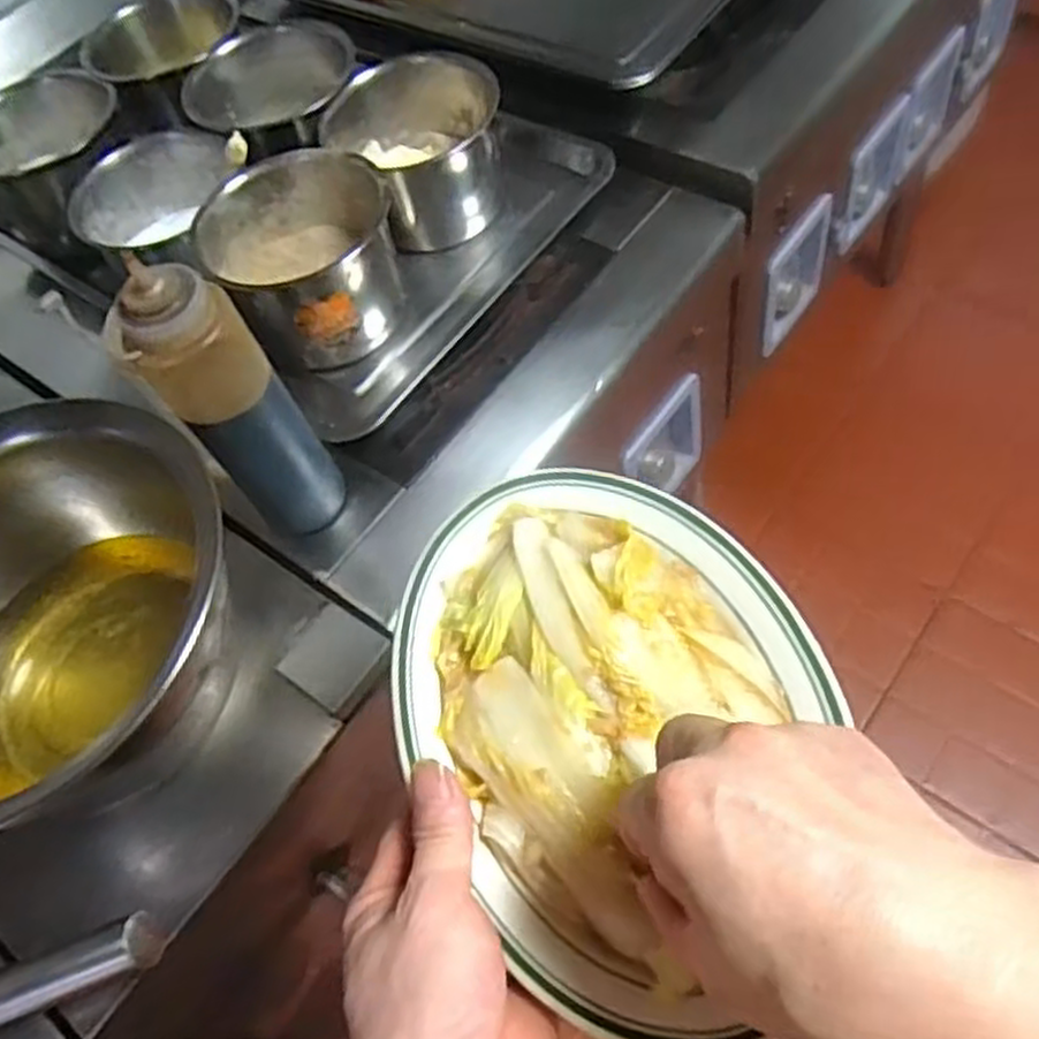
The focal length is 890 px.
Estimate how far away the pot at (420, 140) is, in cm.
81.3
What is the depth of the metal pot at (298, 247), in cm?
75.5
